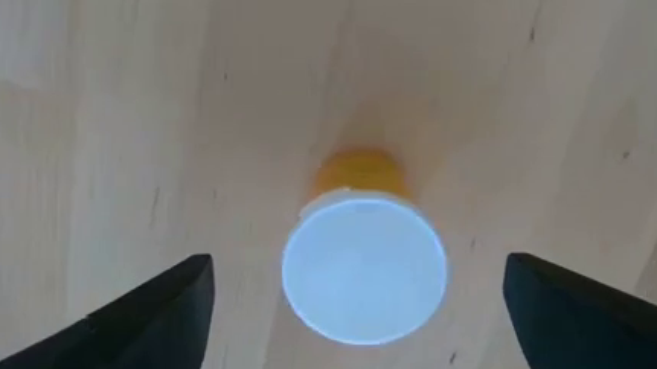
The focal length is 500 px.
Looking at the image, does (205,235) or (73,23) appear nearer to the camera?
(73,23)

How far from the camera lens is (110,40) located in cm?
18.0

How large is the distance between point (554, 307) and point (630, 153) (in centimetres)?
12.8

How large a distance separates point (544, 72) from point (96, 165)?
0.174 meters

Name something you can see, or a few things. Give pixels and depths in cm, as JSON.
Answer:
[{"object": "white-capped orange cylindrical medicine bottle", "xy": [363, 255], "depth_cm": 13.3}]

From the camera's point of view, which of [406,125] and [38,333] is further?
[38,333]

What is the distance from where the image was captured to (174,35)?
0.179m

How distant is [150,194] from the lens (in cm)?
19.7

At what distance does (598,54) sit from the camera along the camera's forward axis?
0.179 meters

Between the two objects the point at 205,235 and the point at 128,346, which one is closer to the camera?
the point at 128,346

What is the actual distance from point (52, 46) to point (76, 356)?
0.157m

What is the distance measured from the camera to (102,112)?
0.615 feet

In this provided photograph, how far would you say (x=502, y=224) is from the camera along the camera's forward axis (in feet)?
0.653

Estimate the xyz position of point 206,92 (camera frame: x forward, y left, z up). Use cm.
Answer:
(18.5, 4.6, 3.5)

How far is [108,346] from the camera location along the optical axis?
0.065m

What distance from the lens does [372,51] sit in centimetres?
18.0

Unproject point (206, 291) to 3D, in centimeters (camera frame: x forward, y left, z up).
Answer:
(10.5, 2.7, -2.3)

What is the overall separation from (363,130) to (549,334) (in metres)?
0.112
